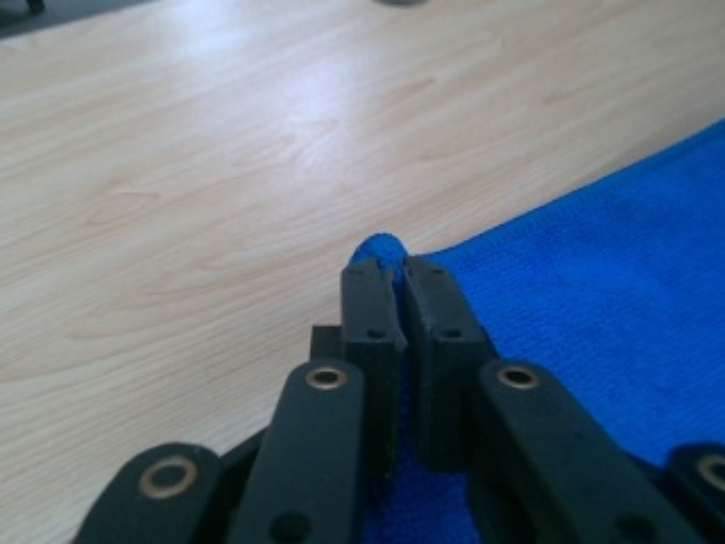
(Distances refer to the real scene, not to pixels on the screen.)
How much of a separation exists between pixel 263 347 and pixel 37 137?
0.173 metres

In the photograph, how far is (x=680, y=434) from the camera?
0.144 m

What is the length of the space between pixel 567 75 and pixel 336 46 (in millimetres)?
142

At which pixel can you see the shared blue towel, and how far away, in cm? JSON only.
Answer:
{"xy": [653, 295], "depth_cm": 17.3}

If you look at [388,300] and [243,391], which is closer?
[388,300]

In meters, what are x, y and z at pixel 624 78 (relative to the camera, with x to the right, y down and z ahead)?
(0.158, -0.117, 0.302)

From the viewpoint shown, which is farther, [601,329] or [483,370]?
[601,329]

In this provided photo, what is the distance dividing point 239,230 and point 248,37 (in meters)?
0.169

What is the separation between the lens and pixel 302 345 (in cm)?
17.4

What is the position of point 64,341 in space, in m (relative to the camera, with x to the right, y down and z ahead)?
(-0.106, 0.025, 0.169)

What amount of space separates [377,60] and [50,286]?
0.220 m

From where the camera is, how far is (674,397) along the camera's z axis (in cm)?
15.4

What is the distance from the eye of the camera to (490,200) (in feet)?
0.746

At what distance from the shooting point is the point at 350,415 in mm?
63

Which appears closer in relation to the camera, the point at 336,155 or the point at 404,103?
the point at 336,155

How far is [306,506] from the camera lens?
0.049 metres

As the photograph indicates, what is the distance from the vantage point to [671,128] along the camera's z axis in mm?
272

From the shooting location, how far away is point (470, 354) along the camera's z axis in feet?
0.256
